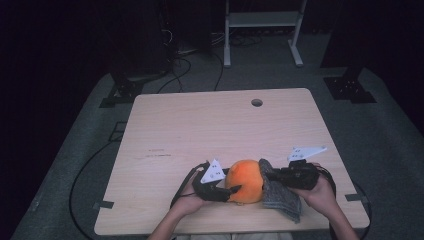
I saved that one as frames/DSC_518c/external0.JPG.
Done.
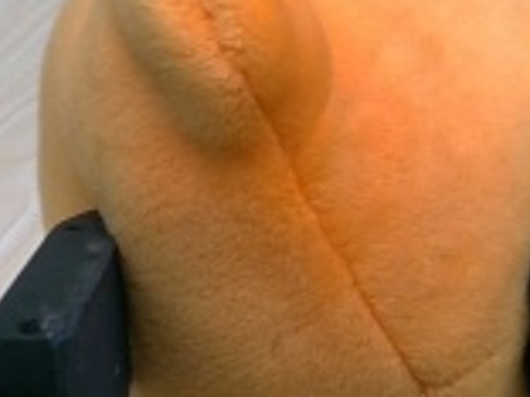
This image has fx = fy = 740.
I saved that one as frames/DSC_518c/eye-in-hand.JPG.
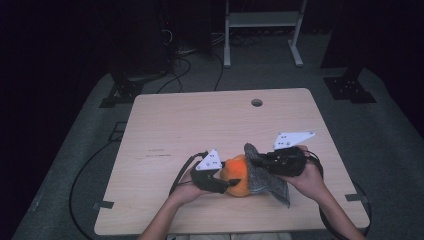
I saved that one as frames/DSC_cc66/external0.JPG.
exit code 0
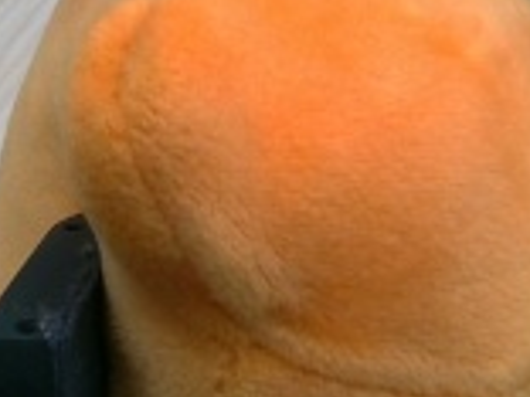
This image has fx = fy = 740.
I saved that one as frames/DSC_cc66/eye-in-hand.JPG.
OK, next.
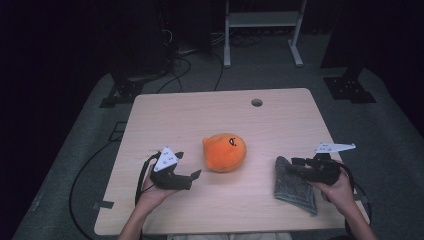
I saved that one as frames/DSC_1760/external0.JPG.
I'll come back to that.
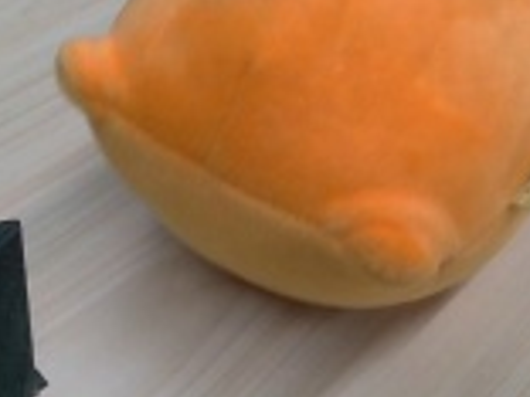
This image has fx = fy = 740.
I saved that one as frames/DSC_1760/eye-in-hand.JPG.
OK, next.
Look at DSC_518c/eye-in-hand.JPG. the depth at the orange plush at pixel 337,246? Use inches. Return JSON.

{"value_in": 3.1}

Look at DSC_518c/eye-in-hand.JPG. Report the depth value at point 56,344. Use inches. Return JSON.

{"value_in": 2.6}

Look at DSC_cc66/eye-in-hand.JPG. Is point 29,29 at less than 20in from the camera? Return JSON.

{"value": true}

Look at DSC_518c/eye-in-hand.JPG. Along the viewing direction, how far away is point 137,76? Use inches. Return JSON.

{"value_in": 3.2}

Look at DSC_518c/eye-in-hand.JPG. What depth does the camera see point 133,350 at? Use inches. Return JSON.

{"value_in": 3.6}

